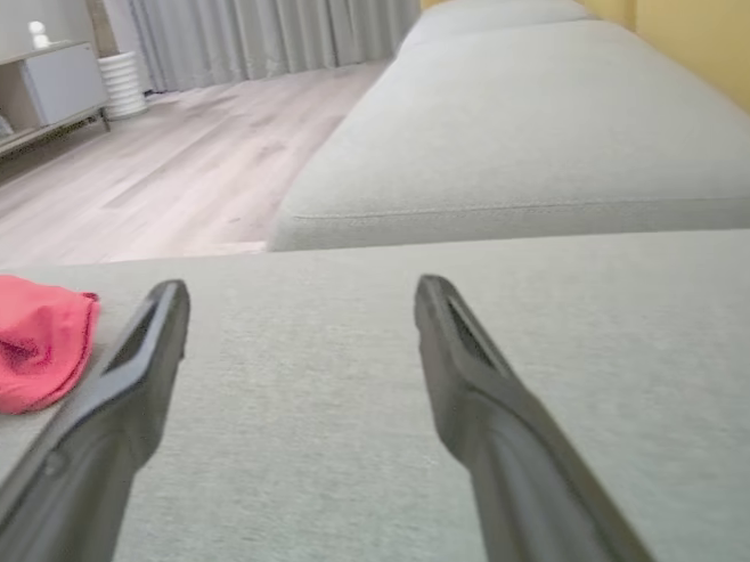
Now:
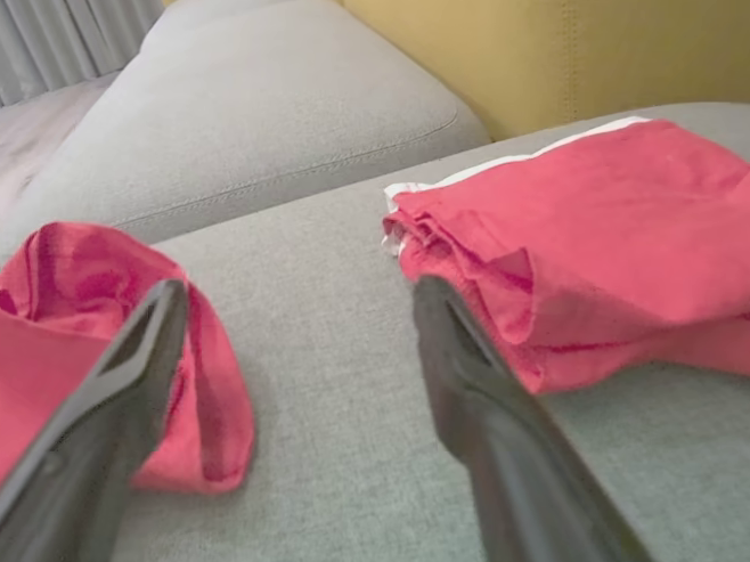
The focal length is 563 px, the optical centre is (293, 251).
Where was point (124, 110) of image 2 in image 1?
[409, 105]
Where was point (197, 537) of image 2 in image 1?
hidden
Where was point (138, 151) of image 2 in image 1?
[432, 148]
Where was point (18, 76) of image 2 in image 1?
[267, 55]
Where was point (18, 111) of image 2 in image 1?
[261, 86]
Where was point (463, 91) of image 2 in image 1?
out of view
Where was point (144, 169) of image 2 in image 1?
[439, 166]
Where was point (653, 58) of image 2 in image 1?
out of view
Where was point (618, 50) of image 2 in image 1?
out of view
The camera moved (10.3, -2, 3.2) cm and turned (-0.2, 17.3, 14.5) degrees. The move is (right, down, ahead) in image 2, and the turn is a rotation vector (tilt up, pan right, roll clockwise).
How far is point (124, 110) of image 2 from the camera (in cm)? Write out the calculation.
Match in image 1: (409, 105)
Lens distortion: small
Without the rotation = (409, 105) rotated by (0.2, -17.3, -14.5) degrees = (199, 101)
Parallax in x = 199 − 124 = 75 px
Pixels from centre = 199 − 293 = -94 px
Depth = (focal length × move right − pixels from centre × move ahead) ÷ parallax = (563 × 10.3 − (-94) × 3.2) ÷ 75 = (5798.9 − (-300.8)) ÷ 75 = 6099.7 ÷ 75 = 81.3 cm
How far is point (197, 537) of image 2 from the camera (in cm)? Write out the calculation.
Match in image 1: hidden, so can't triangulate
Depth ≈ 18.3 cm
